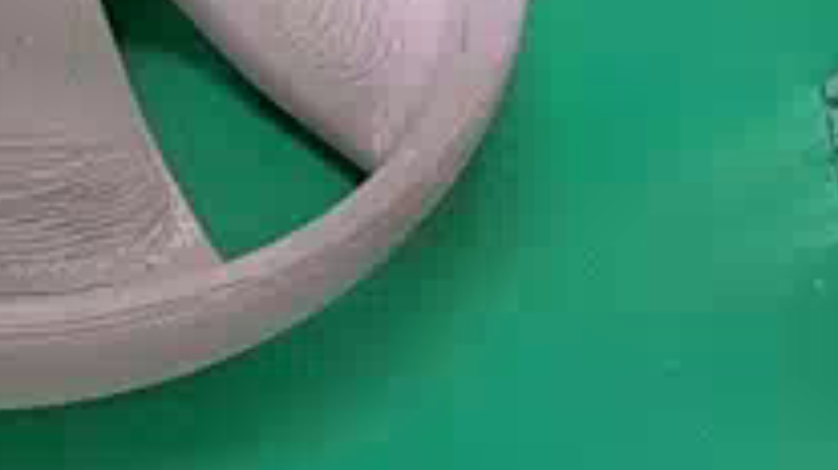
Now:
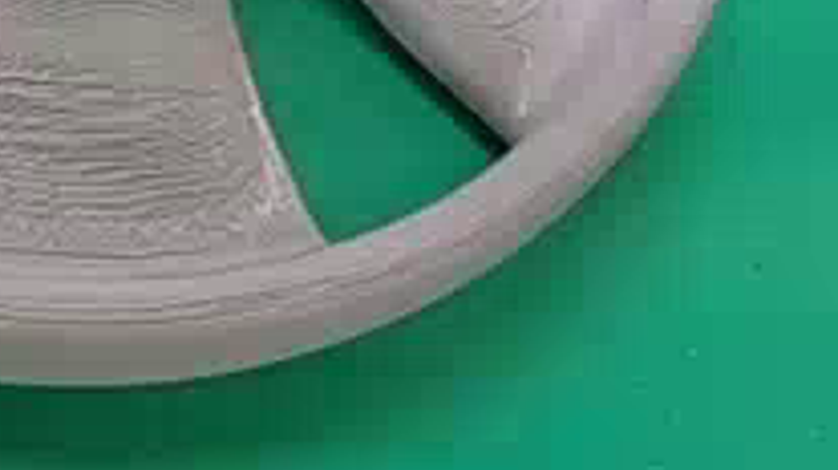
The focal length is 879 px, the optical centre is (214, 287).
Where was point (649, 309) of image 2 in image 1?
[508, 305]
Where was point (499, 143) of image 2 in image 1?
[361, 173]
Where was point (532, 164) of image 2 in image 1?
[393, 179]
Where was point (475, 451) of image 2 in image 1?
[380, 439]
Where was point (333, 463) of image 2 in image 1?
[259, 463]
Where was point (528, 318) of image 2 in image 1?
[409, 321]
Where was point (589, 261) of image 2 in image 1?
[452, 269]
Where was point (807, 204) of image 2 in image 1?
[622, 207]
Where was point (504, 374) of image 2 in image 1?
[395, 371]
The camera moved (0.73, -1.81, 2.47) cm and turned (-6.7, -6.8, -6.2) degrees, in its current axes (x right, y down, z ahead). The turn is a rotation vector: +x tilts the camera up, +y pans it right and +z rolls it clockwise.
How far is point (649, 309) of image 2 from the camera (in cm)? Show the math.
Match in image 1: (508, 305)
Lens distortion: small
Without the rotation = (508, 305) rotated by (6.7, 6.8, 6.2) degrees = (632, 240)
Parallax in y = 240 - 309 = -69 px
Pixels from centre = 240 - 287 = -47 px
Depth = (focal length × move down - pixels from centre × move ahead) / parallax = (879 × (-1.81) - (-47) × 2.47) / (-69) = (-1590.99 - (-116.09)) / (-69) = -1474.9 / (-69) = 21.4 cm
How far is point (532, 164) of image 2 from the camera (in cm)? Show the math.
Match in image 1: (393, 179)
Lens distortion: small
Without the rotation = (393, 179) rotated by (6.7, 6.8, 6.2) degrees = (527, 94)
Parallax in y = 94 - 164 = -70 px
Pixels from centre = 94 - 287 = -193 px
Depth = (focal length × move down - pixels from centre × move ahead) / parallax = (879 × (-1.81) - (-193) × 2.47) / (-70) = (-1590.99 - (-476.71)) / (-70) = -1114.28 / (-70) = 15.9 cm
